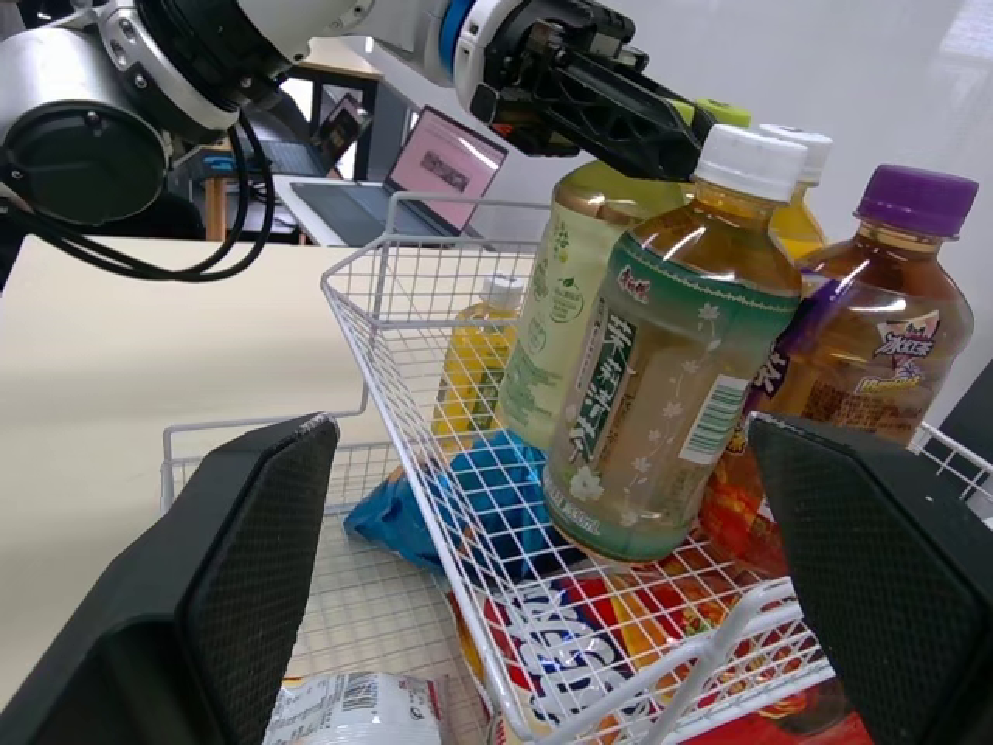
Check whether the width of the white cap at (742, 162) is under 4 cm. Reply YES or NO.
YES

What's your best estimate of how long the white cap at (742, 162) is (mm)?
About 29 mm, I think.

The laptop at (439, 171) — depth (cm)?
Maybe 134 cm.

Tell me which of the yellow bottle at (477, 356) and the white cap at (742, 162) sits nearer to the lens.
Looks like the white cap.

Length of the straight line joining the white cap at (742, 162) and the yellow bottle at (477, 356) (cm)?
Approximately 27 cm.

